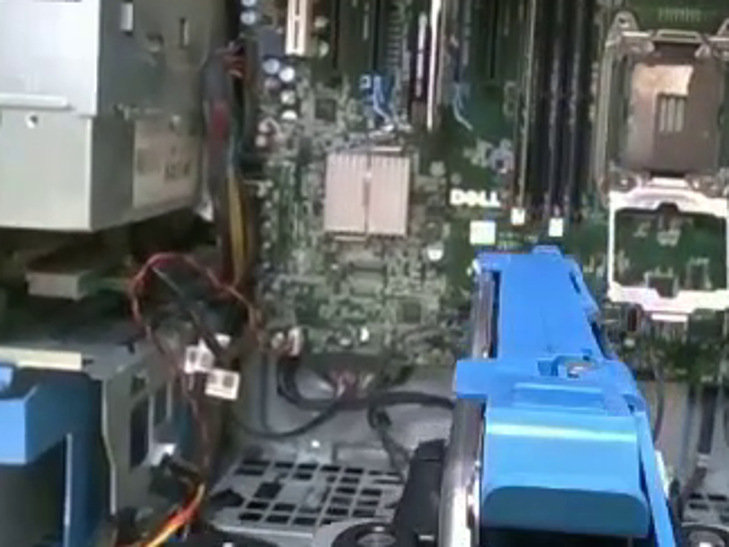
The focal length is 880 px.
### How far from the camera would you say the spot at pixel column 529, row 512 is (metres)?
0.095 m

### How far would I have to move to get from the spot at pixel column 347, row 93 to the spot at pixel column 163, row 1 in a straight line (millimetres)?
115 mm

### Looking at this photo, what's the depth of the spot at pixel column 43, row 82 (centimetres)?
34.1 cm

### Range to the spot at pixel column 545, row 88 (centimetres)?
45.2 cm

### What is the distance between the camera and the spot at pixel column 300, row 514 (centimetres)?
45.3 cm

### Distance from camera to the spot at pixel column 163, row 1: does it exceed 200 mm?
yep

